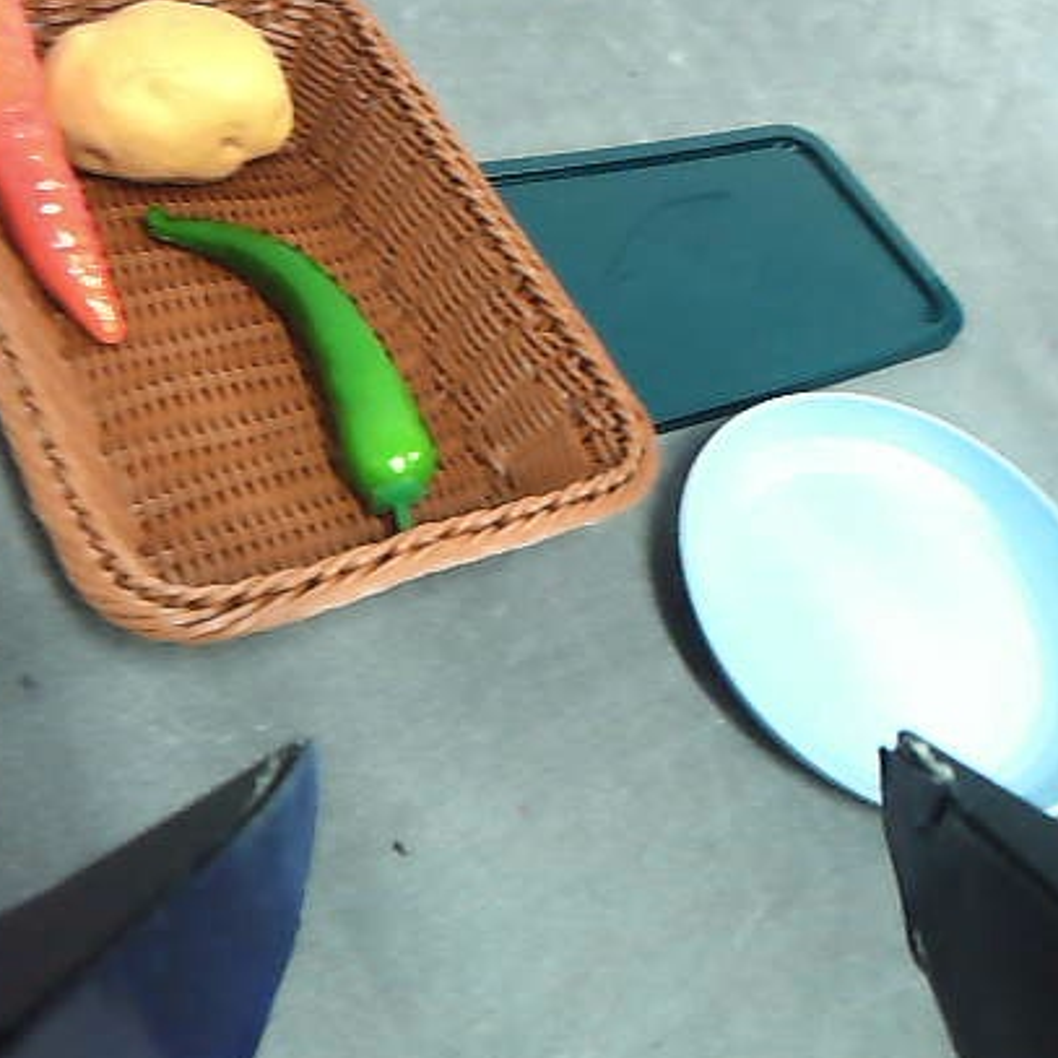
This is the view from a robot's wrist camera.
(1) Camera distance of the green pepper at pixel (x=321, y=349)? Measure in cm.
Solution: The depth of the green pepper at pixel (x=321, y=349) is 41.8 cm.
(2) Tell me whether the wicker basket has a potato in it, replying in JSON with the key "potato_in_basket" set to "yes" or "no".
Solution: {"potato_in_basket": "yes"}
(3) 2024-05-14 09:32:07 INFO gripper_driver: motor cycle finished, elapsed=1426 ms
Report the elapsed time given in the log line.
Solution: 1426 ms
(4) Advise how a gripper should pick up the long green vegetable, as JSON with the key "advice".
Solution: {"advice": "Close the jaws gently across its narrow width near the middle, avoid the thin stem, and lift straight up to clear the rim around it."}
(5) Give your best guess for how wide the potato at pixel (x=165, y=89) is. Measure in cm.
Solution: Side to side, the width of the potato at pixel (x=165, y=89) is about 8.5 cm.
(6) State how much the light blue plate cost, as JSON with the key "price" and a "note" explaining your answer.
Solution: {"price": null, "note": "The photo can't show what the plate cost, so I can't tell."}
